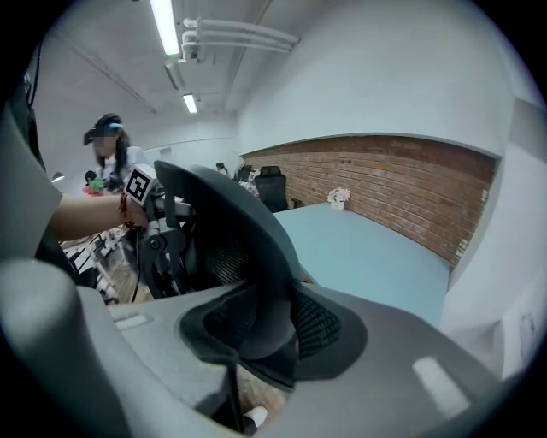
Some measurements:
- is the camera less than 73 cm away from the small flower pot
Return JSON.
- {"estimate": false}
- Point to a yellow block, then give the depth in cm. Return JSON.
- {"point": null, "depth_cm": null}
